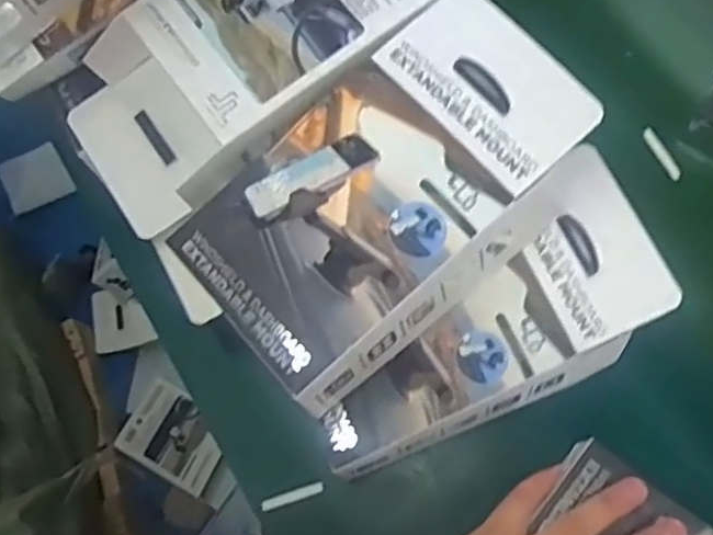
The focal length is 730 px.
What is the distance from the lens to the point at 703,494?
1.675 feet

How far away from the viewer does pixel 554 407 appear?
0.543 meters

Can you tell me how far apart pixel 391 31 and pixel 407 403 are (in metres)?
0.240

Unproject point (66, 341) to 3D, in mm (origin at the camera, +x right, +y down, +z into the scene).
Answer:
(-491, 125, 1249)

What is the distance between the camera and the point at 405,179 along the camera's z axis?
1.433ft

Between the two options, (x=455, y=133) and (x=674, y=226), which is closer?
(x=455, y=133)

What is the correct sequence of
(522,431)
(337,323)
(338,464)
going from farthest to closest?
(522,431), (338,464), (337,323)

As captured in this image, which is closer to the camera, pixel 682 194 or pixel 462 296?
pixel 462 296

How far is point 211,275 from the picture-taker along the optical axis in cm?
43.8

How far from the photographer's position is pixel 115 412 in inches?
50.37

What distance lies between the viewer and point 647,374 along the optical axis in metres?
0.549

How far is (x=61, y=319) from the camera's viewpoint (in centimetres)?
129.7

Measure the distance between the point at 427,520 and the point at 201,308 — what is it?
230mm

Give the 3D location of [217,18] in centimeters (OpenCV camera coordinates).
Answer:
(-9.0, -16.3, 47.5)

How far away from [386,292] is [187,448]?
0.898 m

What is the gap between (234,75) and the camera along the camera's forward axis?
1.523 ft

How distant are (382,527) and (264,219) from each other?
25.7 centimetres

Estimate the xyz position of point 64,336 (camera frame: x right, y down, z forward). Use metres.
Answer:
(-0.494, 0.116, 1.248)

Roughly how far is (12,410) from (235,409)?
2.070 feet

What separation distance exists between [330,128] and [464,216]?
0.331 feet

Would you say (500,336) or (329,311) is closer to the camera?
(329,311)

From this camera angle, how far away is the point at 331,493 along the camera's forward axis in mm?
539

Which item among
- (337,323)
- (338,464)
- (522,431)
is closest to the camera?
(337,323)
